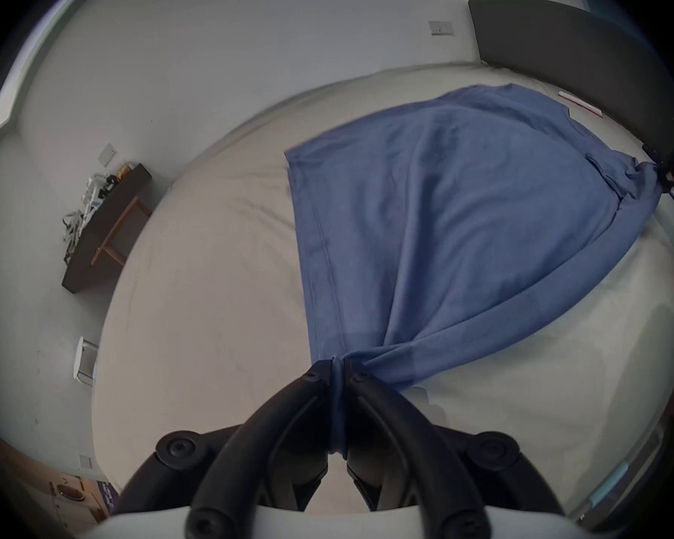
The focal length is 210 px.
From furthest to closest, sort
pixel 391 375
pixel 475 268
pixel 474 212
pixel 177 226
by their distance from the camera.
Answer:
pixel 177 226 → pixel 474 212 → pixel 475 268 → pixel 391 375

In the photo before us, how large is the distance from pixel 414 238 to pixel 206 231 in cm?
35.5

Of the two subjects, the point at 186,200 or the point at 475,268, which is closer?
the point at 475,268

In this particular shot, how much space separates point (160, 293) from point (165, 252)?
5.35 inches

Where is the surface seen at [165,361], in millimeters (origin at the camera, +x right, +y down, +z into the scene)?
(-228, 122, 207)

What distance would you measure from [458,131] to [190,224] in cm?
52.8

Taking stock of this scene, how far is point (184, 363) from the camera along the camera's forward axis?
195mm

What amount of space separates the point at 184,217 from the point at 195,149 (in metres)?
0.91

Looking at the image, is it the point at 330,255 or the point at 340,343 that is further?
the point at 330,255

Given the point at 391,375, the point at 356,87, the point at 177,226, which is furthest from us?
the point at 356,87

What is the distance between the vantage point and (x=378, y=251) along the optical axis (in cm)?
18.2

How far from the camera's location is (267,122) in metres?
0.72

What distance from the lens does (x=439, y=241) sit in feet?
0.53

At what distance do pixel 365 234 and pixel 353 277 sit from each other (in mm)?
46

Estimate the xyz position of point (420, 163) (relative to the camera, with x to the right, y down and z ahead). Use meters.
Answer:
(0.091, -0.117, 0.206)

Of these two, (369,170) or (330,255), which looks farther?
(369,170)

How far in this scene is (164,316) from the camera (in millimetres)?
256

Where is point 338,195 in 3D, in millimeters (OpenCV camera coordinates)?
(1, -87, 241)

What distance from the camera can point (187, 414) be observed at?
15.7 cm

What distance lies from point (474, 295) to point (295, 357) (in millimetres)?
144

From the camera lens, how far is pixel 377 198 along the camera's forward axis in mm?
216

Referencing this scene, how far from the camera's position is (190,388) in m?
0.17

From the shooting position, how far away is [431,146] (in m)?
0.22
